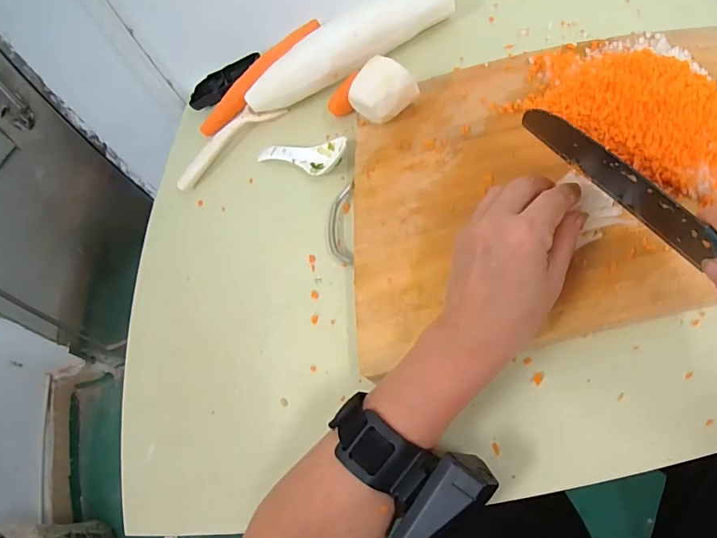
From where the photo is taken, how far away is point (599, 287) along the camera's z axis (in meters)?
0.286

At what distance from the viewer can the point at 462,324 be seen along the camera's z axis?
27.4cm

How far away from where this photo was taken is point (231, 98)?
0.577 metres

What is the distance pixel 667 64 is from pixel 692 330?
8.38 inches

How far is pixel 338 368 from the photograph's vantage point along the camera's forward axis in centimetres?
36.8

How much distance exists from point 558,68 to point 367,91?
162mm

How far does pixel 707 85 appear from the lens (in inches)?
11.13

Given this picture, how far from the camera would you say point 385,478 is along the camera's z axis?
0.267 metres

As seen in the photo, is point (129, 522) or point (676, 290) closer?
point (676, 290)

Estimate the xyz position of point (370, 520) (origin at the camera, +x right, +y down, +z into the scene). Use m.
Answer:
(-0.001, 0.144, 0.265)

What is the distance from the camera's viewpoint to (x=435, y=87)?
17.31 inches

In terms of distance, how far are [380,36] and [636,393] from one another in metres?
0.424

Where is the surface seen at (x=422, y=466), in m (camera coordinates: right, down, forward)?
(0.033, 0.113, 0.269)

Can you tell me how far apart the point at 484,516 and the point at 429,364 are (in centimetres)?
29.2

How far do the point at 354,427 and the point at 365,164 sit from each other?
0.778ft

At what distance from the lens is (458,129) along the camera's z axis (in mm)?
400

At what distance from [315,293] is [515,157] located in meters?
0.192

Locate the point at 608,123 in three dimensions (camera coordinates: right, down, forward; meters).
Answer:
(0.176, -0.114, 0.322)

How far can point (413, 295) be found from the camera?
34.6cm
